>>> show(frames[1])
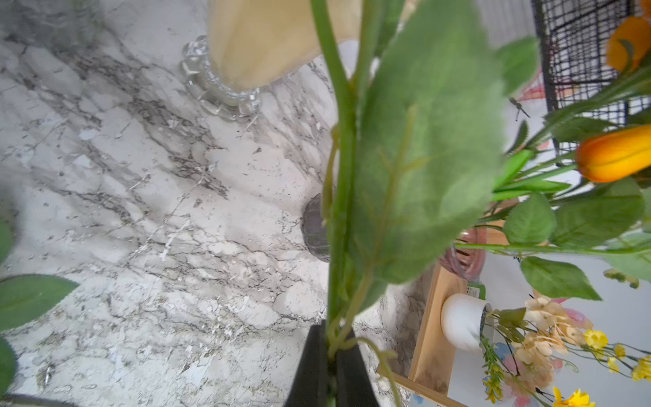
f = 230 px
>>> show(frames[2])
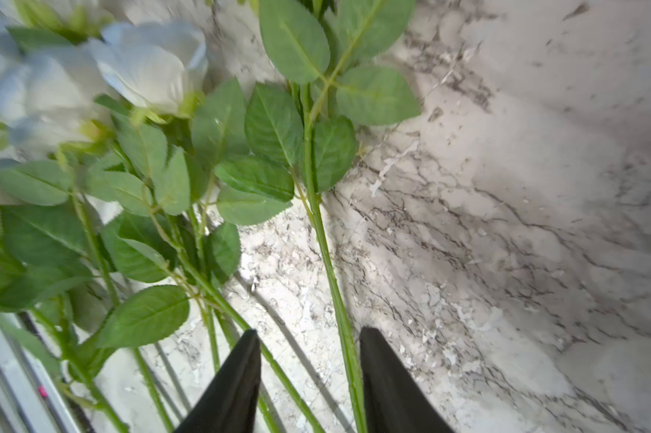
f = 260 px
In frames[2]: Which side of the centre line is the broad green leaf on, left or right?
Left.

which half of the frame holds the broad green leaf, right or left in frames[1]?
Right.

